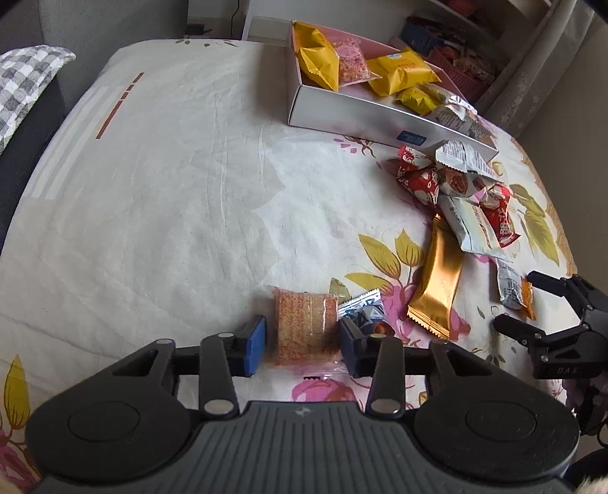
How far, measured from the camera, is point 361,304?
0.608ft

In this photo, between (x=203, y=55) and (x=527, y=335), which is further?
(x=203, y=55)

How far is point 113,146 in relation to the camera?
0.185 meters

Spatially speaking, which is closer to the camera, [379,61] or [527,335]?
[527,335]

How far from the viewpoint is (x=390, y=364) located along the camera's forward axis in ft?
0.268

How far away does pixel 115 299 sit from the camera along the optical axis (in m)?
0.145

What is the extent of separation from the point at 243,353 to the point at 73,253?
145mm

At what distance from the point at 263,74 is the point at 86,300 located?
28.3 cm

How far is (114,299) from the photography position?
14.5 centimetres

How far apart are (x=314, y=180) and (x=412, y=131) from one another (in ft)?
0.395

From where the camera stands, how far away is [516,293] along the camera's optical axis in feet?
0.721

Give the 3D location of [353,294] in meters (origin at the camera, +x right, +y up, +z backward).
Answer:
(0.035, -0.024, -0.190)

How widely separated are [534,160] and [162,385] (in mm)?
1186

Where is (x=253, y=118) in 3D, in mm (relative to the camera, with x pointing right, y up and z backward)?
(-44, 128, -233)

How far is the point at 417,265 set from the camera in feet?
0.710

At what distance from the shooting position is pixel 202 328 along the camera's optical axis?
0.155 metres

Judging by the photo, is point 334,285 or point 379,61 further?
point 379,61

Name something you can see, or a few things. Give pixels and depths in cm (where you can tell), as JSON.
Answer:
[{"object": "little silver-blue packet", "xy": [365, 311], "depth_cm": 17.3}, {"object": "pink-lined box", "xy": [360, 114], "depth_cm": 23.0}, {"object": "small orange-pink snack packet", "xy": [305, 326], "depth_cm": 14.8}, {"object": "gold bar", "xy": [437, 280], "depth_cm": 20.1}, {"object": "checked cushion", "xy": [26, 79]}]
